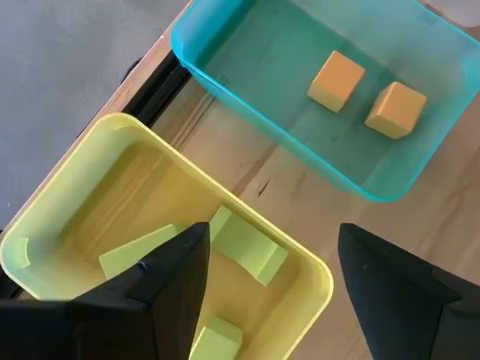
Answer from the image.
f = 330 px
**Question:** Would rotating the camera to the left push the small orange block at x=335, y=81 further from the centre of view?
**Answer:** Yes.

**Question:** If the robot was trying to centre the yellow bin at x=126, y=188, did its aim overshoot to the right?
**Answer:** Yes.

